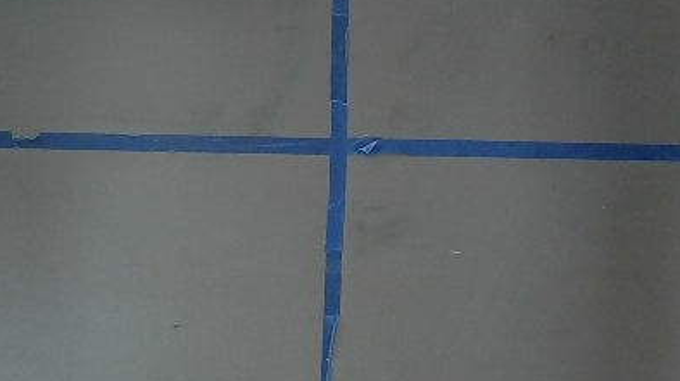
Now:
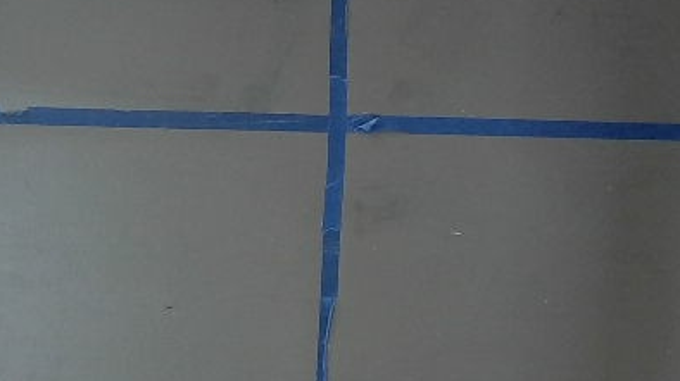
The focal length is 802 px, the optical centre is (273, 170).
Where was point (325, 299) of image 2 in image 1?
[328, 317]
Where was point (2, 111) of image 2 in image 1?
[15, 136]
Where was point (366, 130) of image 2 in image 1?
[367, 152]
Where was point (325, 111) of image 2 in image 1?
[326, 134]
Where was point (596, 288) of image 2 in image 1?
[592, 305]
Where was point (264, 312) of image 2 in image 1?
[269, 330]
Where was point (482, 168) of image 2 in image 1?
[479, 188]
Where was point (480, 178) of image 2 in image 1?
[478, 198]
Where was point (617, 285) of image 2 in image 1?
[612, 302]
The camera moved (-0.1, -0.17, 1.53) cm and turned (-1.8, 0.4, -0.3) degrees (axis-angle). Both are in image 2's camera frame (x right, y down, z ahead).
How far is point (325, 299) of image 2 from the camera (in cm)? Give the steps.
Match in image 1: (328, 317)
Lens distortion: small
With the camera's turn undone = (328, 317) rotated by (1.8, -0.4, 0.3) degrees = (321, 291)
Shift in y = 291 - 299 = -8 px, too small to triangulate
Depth: about 46.4 cm
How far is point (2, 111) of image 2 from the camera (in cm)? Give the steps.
Match in image 1: (15, 136)
Lens distortion: small
With the camera's turn undone = (15, 136) rotated by (1.8, -0.4, 0.3) degrees = (9, 109)
Shift in x = 9 - 2 = 7 px, too small to triangulate
Depth: about 44.3 cm
